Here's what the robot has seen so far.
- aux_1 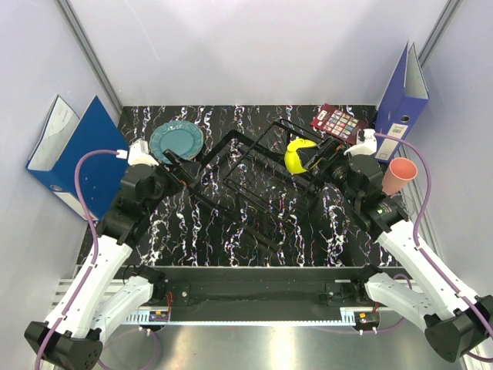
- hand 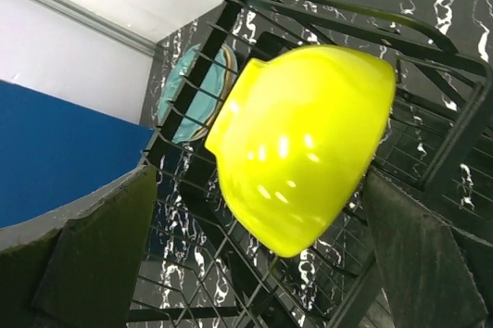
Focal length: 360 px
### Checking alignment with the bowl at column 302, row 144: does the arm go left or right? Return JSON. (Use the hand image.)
{"result": "right"}

